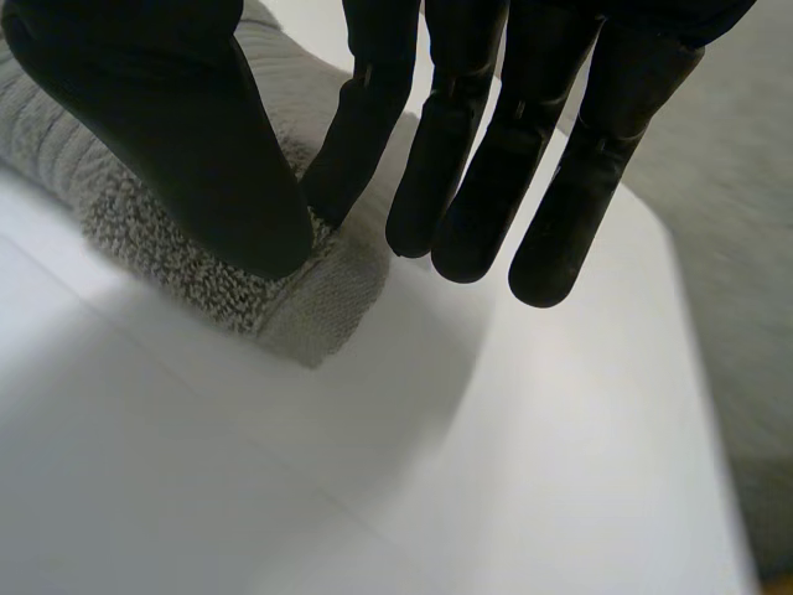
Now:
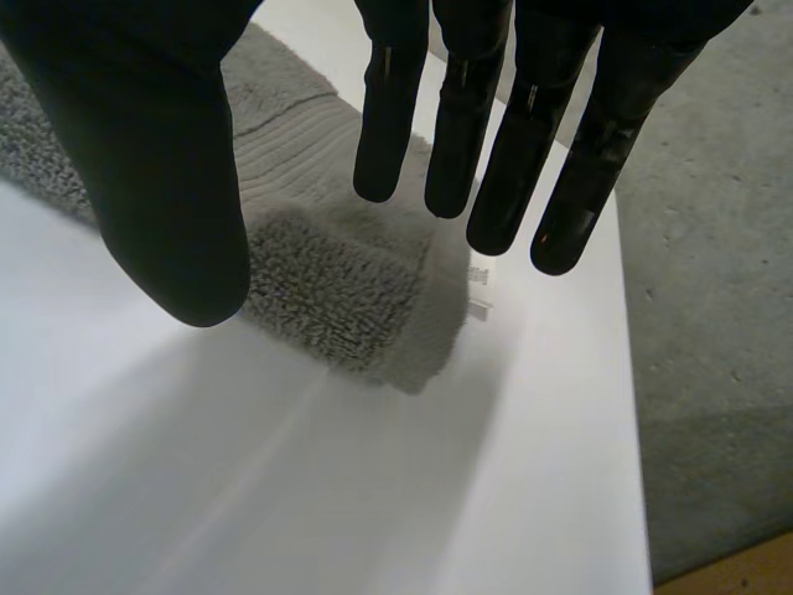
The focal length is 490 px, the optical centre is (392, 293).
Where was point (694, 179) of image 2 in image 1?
[751, 225]
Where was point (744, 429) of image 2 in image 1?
[762, 475]
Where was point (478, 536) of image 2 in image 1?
out of view
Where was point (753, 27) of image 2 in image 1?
out of view
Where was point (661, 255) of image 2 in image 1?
[702, 299]
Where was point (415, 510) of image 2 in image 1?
out of view
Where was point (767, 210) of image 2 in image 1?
out of view
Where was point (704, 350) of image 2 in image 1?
[733, 396]
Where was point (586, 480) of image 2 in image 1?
out of view
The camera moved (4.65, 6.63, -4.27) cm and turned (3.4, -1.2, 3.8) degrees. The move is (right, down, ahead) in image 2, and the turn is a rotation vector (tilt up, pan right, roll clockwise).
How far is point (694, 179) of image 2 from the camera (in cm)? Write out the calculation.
Same point in image 1: (751, 225)
Lens distortion: small
Corrected for the turn = (751, 225) rotated by (-3.4, 1.2, -3.8) degrees = (760, 229)
Shift in x = 760 - 694 = 66 px
Pixels from centre = 760 - 392 = 368 px
Depth = (focal length * move right - pixels from centre * move ahead) / shift = (490 * 4.65 - 368 * (-4.27)) / 66 = (2278.5 - (-1571.36)) / 66 = 3849.86 / 66 = 58.3 cm
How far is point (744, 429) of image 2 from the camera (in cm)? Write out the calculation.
Same point in image 1: (762, 475)
Lens distortion: small
Corrected for the turn = (762, 475) rotated by (-3.4, 1.2, -3.8) degrees = (800, 486)
Shift in y = 486 - 429 = 57 px
Pixels from centre = 486 - 293 = 193 px
Depth = (focal length * move down - pixels from centre * move ahead) / shift = (490 * 6.63 - 193 * (-4.27)) / 57 = (3248.7 - (-824.11)) / 57 = 4072.81 / 57 = 71.5 cm
